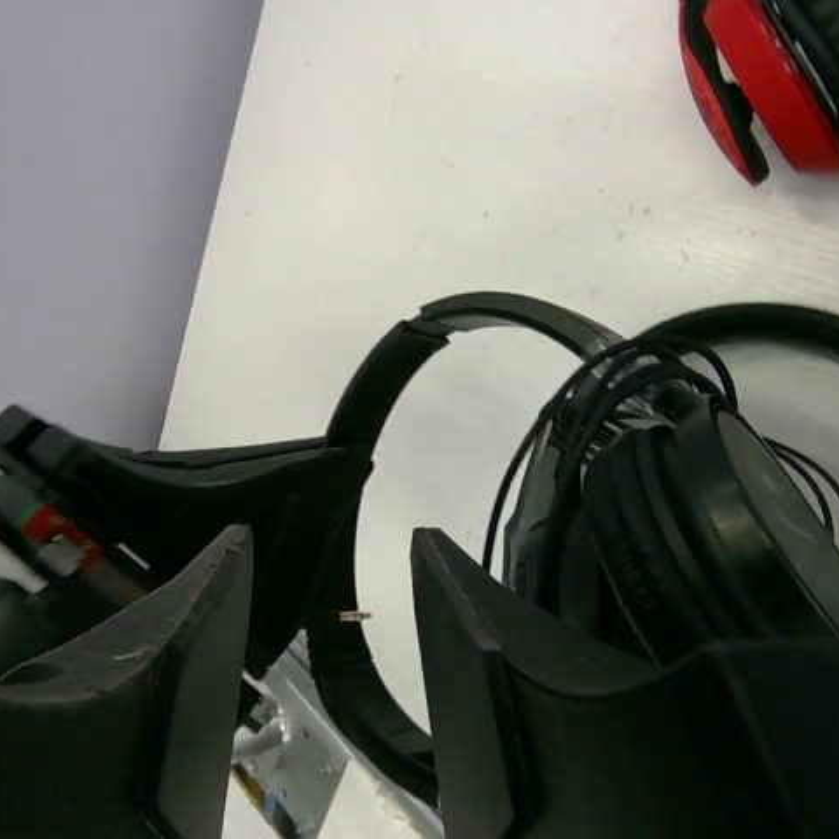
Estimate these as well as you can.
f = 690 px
- Is the claim 'the black headset at [680, 540] is not on the left side of the photo' correct?
- yes
- If the aim is to nudge the headphones at [808, 60] so it ends up nearer the black headset at [680, 540], should the gripper contact the headphones at [808, 60] on its right or left side from the camera's perspective?
- right
- Which would a tape measure from the camera show a bigger reading for, the headphones at [808, 60] or the black headset at [680, 540]?
- the headphones
